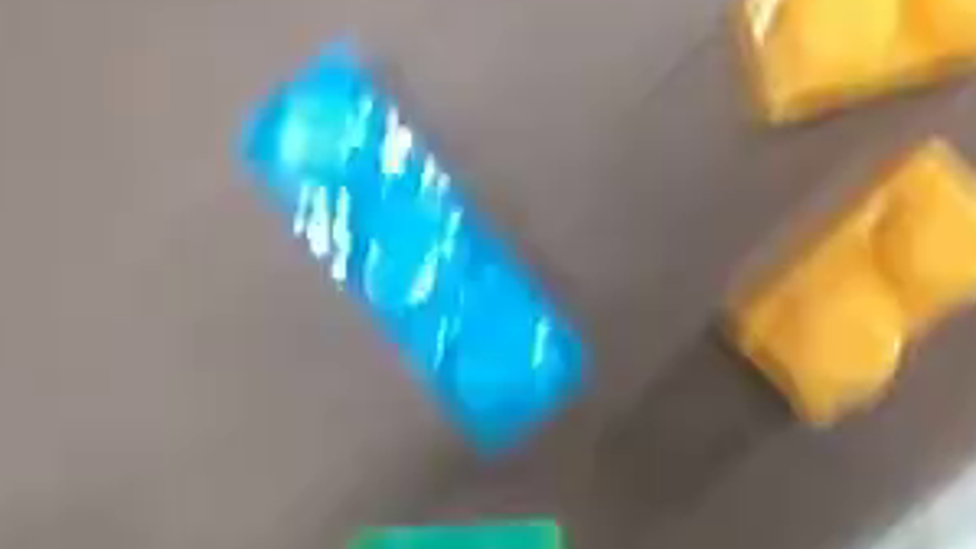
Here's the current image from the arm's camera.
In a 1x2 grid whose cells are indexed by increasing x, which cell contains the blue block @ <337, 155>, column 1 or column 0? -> Column 0.
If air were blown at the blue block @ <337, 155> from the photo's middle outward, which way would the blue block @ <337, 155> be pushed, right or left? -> Left.
